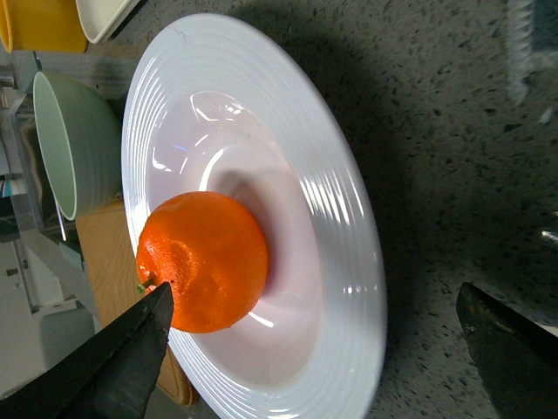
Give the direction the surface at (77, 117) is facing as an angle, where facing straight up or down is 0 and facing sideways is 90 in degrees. Approximately 75°.
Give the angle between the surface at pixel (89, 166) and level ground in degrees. Approximately 74°.
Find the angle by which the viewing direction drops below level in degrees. Approximately 40°.
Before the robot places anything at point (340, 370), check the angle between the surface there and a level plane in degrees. Approximately 6°.
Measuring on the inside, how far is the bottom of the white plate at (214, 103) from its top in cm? Approximately 3.1 cm.
